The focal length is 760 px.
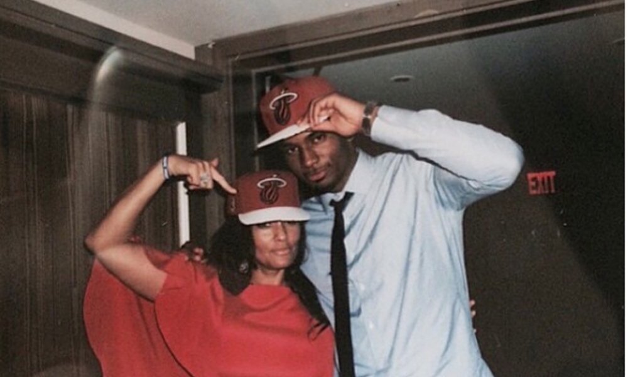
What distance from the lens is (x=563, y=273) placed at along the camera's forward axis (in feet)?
4.12

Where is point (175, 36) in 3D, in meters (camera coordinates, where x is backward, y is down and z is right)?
(-1.48, -0.30, -0.27)

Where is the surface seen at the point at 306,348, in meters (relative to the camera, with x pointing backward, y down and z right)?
(-1.38, 0.29, -0.01)

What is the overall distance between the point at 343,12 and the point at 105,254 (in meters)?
0.62

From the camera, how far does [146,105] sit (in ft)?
4.72

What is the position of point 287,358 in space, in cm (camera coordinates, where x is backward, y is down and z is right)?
(-138, 31, -5)

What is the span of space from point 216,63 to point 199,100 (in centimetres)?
8

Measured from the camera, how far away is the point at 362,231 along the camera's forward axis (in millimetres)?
1368

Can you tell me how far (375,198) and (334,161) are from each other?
4.0 inches

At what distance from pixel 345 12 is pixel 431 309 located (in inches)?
22.2

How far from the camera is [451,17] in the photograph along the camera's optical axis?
1.32 meters

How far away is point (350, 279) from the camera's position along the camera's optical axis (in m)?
1.36

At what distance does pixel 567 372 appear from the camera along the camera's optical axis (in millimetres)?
1254

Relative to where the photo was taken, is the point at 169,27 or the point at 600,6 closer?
the point at 600,6

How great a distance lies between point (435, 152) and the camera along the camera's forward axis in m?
1.30

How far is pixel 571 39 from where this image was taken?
49.6 inches

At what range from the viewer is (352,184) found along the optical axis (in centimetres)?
137

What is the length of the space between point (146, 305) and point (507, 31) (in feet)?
2.64

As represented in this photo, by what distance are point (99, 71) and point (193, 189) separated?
0.27m
